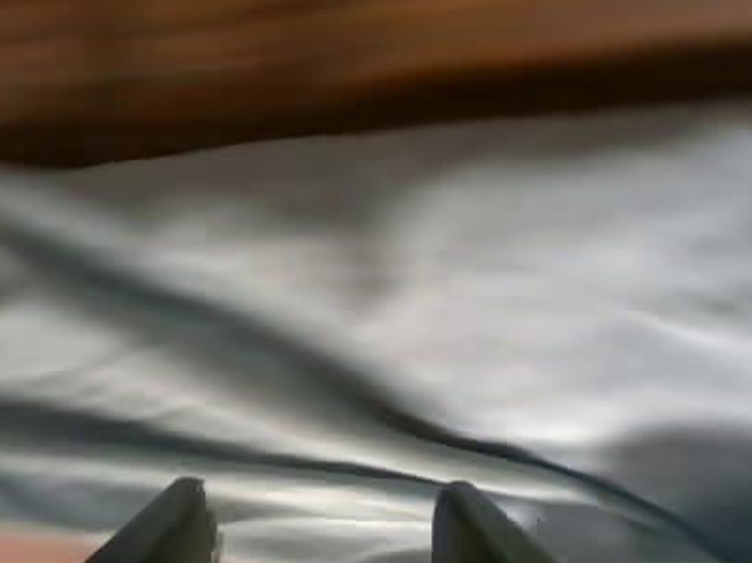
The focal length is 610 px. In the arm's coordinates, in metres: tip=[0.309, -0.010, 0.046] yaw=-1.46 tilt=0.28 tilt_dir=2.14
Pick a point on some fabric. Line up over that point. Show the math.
Fabric: at (332, 322)
Spot straight below the gripper: (383, 313)
Gap right in the picture ≈ -0.012 m
Gap up in the picture ≈ -0.006 m
Picture right, in the arm's axes = (cos(yaw), sin(yaw)) = (cos(-1.46), sin(-1.46)) = (0.111, -0.994)
Picture up, in the arm's axes = (-sin(yaw), cos(yaw)) = (0.994, 0.111)
Move = gap right × picture right + gap up × picture up = -0.012 × (0.111, -0.994) + (-0.006) × (0.994, 0.111) = (-0.007, 0.011) m
New position = tip + move = (0.309, -0.010) + (-0.007, 0.011) = (0.302, 0.001) m
Distance to move = √((-0.007)² + 0.011²) = 0.013 m
Already lined up (within 0.02 m)? 0.013 < 0.02, so yes
